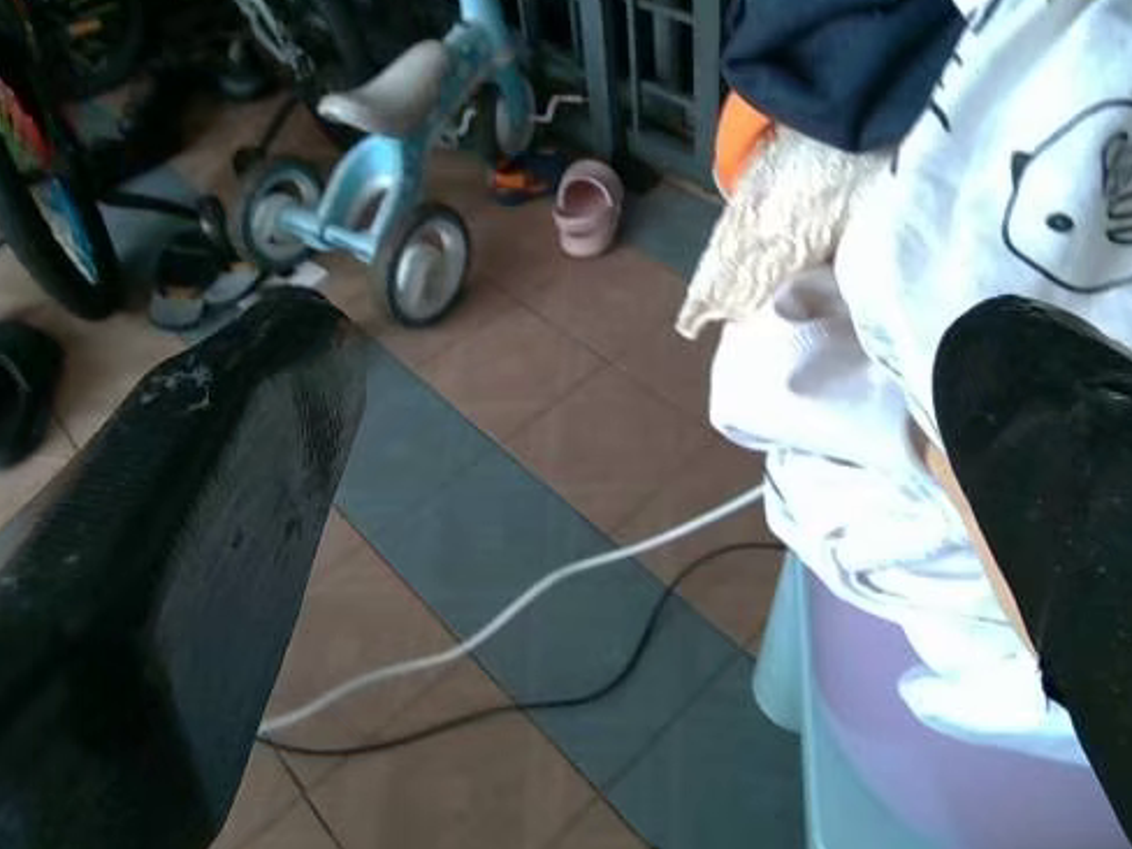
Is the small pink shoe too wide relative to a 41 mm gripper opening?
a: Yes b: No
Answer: a
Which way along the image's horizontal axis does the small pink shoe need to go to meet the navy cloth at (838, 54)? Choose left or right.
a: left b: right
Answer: b
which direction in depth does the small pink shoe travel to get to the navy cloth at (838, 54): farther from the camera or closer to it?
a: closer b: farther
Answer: a
